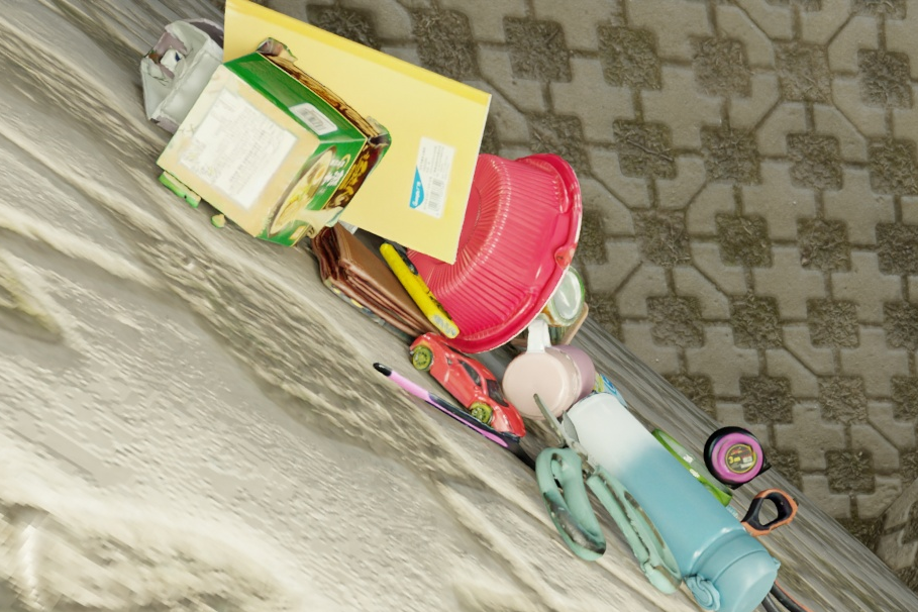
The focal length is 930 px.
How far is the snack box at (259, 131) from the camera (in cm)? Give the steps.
Edges: (199, 95), (345, 208)
True span across the view ≈ 12.6 cm
Span in the image = √((345 - 199)² + (208 - 95)²) = 185 px
Distance = focal length × true span / span in the image = 930 × 12.6 / 185 = 63.3 cm
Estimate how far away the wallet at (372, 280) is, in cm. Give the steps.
Edges: (317, 234), (431, 331)
True span across the view ≈ 12.0 cm
Span in the image = √((431 - 317)² + (331 - 234)²) = 150 px
Distance = focal length × true span / span in the image = 930 × 12.0 / 150 = 74.4 cm
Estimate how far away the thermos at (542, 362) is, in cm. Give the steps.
Edges: (527, 327), (594, 382)
True span across the view ≈ 7.9 cm
Span in the image = √((594 - 527)² + (382 - 327)²) = 87 px
Distance = focal length × true span / span in the image = 930 × 7.9 / 87 = 84.4 cm
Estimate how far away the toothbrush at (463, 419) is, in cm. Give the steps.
Edges: (376, 362), (535, 459)
True span across the view ≈ 12.6 cm
Span in the image = √((535 - 376)² + (459 - 362)²) = 186 px
Distance = focal length × true span / span in the image = 930 × 12.6 / 186 = 63.0 cm
